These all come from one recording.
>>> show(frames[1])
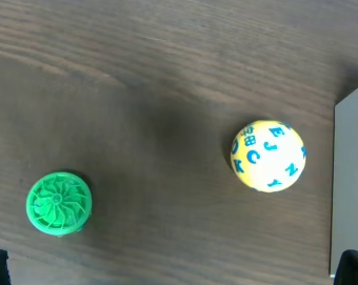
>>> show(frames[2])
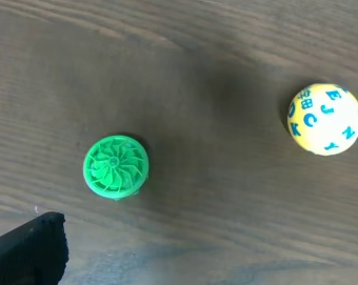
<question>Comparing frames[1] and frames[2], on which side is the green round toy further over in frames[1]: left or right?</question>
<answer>left</answer>
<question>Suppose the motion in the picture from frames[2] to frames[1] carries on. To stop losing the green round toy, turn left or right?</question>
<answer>left</answer>
